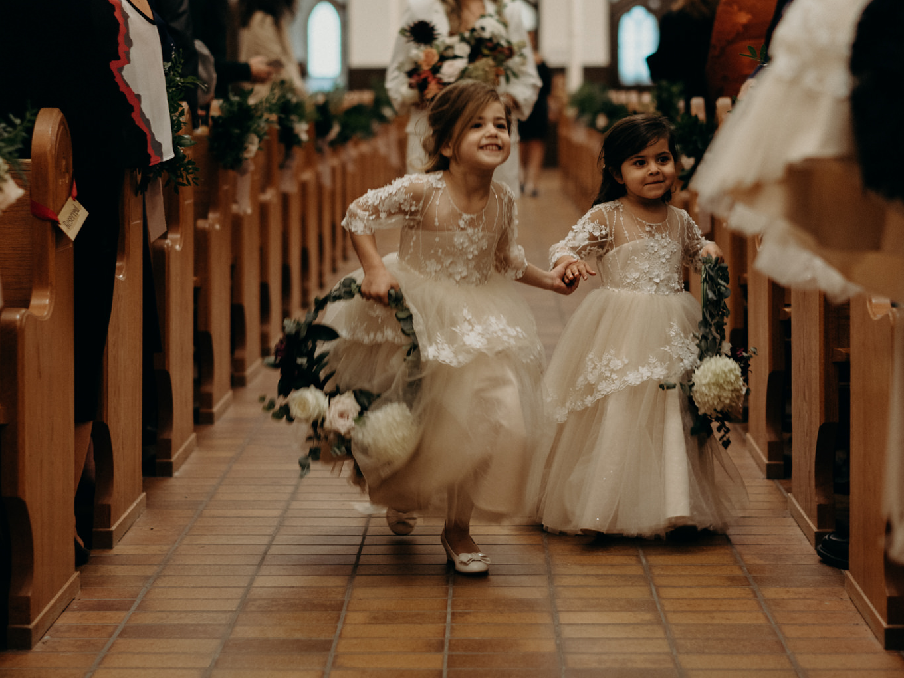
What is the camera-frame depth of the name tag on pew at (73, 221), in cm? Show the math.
Opposite edges: (80, 202), (63, 232)
Actual size across the line of sight ≈ 8.1 cm
Apparent size = √((80 - 63)² + (232 - 202)²) = 34 px
Focal length ≈ 1330 px
Depth = focal length × actual size / apparent size = 1330 × 8.1 / 34 = 316.9 cm
